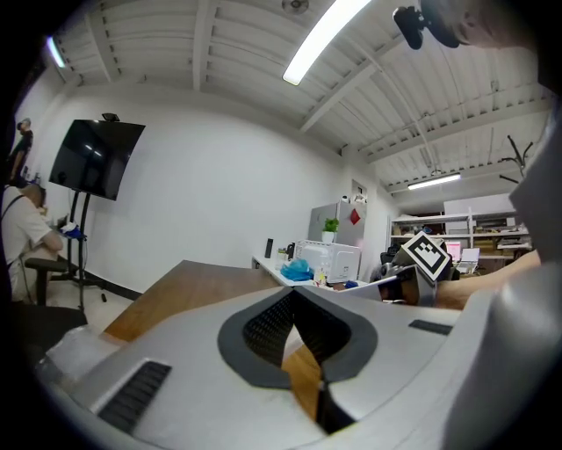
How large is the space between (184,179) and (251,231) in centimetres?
89.7

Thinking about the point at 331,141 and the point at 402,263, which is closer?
the point at 402,263

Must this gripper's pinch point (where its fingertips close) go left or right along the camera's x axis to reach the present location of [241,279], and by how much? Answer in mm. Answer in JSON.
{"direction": "left", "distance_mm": 263}

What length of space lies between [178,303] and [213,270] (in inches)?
16.53

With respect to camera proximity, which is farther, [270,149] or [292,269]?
[270,149]

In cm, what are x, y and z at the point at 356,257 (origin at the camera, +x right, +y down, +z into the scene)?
(46.1, 25.2, 83.9)

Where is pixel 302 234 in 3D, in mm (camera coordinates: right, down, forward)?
(178, 180, 1738)

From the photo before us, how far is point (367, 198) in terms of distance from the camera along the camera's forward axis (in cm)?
227.2

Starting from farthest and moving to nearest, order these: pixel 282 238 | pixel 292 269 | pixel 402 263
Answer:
1. pixel 282 238
2. pixel 292 269
3. pixel 402 263

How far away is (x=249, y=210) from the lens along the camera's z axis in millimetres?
1424

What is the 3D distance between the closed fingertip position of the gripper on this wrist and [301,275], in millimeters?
716

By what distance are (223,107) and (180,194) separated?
4.031ft

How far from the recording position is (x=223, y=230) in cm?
128.2

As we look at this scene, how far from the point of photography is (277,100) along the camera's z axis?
1462mm

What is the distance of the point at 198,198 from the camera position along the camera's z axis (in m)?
1.176

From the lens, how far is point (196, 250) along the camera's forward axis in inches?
44.91

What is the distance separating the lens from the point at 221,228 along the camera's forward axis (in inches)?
50.15

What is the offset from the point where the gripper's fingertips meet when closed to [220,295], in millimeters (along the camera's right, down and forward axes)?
(-266, 230, 317)

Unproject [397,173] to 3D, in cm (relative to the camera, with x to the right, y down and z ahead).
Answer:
(254.8, -111.2, 250.7)

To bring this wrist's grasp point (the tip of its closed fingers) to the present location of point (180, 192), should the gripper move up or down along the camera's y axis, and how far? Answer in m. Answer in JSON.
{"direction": "up", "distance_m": 0.331}

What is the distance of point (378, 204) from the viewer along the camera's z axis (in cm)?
262.4

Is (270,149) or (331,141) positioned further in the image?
(331,141)

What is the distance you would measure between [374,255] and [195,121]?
3.691 m

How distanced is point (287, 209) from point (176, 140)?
1.534 meters

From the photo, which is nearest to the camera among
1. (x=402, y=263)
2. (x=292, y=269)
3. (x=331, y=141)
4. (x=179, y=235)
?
(x=402, y=263)

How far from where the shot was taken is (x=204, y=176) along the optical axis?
1.202 meters

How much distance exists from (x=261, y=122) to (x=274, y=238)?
1546 mm
